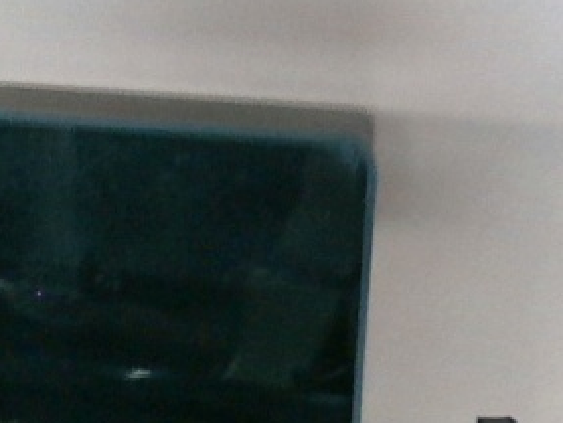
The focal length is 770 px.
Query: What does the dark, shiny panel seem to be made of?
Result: Glass or glossy plastic
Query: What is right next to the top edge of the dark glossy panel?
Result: A grey strip, perhaps a shadow or a rim, runs along the panel's top edge.
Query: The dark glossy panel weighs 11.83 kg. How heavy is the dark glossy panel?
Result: 11.83 kg
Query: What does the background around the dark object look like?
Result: It is a plain, pale grey or off-white surface.
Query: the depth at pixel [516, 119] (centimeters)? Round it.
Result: 38
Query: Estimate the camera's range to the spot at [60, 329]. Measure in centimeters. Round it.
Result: 48
